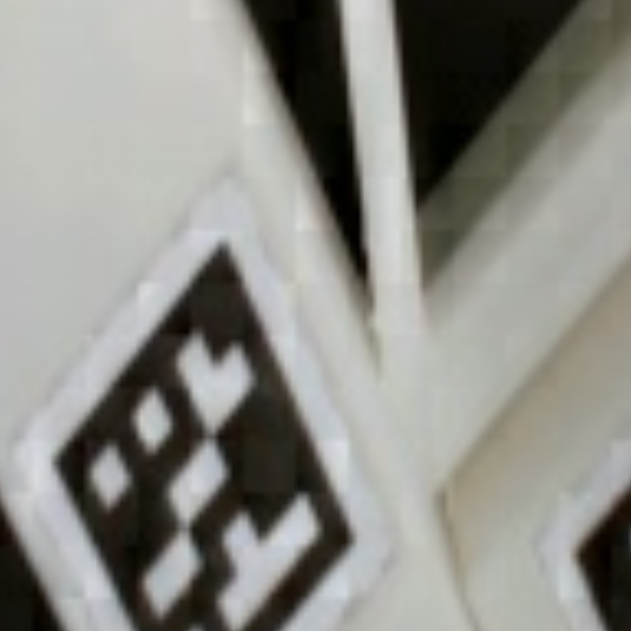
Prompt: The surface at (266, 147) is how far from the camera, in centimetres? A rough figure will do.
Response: It's about 9 centimetres away.

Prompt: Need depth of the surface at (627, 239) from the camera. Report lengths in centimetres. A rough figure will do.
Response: It's 10 centimetres away.

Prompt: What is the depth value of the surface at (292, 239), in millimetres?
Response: The surface at (292, 239) sits about 94 millimetres away.

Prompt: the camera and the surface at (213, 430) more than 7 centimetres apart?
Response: Yes

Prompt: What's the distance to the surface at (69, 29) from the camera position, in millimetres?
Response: Its depth is about 92 millimetres.

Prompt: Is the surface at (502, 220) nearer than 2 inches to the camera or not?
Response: No

